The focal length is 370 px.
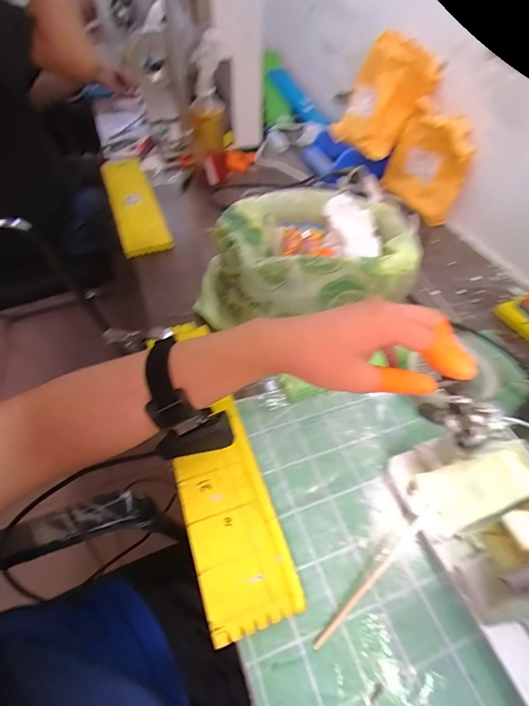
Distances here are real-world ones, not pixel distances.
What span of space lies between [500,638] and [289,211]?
52.1 centimetres

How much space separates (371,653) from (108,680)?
0.226 meters

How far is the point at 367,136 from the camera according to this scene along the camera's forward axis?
28.93 inches

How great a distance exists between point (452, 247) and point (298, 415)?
46.4 centimetres

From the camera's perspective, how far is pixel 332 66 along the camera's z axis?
3.434 ft

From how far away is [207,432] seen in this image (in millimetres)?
345

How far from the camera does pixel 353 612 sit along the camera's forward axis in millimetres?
322

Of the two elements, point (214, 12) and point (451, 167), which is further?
point (214, 12)

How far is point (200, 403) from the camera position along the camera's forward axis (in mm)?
321

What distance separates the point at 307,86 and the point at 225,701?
1.330 m

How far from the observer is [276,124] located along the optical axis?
3.212 feet

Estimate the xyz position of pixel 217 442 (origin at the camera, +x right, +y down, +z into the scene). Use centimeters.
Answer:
(-4.4, 8.5, 35.0)

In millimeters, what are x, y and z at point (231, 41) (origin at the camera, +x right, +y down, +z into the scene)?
(-65, -626, 749)

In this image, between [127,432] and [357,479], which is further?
[357,479]

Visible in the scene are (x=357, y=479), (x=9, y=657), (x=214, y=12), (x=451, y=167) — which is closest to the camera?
(x=9, y=657)

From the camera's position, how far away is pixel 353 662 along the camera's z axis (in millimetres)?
301

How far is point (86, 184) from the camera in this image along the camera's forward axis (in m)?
0.924

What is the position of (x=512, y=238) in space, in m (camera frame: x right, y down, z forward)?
(0.413, -0.190, 0.619)

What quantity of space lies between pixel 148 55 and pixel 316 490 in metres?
1.104

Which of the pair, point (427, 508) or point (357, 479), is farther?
point (357, 479)

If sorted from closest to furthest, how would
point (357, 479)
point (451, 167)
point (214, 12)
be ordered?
1. point (357, 479)
2. point (451, 167)
3. point (214, 12)

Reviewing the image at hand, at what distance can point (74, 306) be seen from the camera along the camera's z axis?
1521mm

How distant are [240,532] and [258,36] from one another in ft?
2.982
